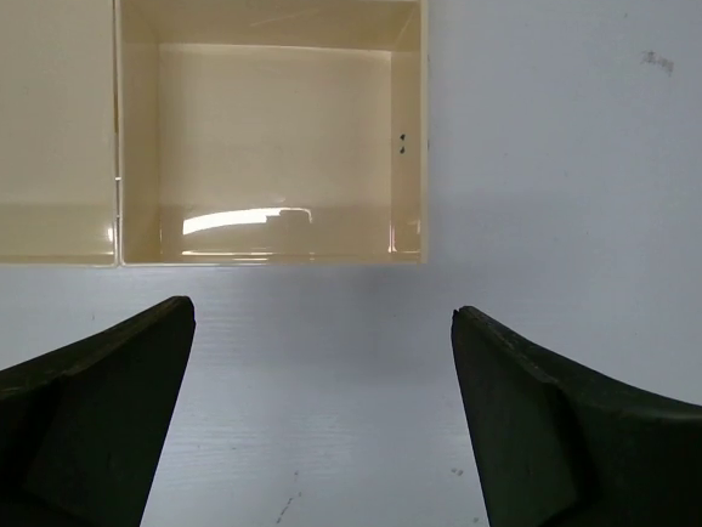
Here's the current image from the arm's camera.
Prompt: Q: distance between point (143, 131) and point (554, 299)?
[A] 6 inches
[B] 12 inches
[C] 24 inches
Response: B

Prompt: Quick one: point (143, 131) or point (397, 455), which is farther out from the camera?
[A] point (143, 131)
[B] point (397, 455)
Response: B

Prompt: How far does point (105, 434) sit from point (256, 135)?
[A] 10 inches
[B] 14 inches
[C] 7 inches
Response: A

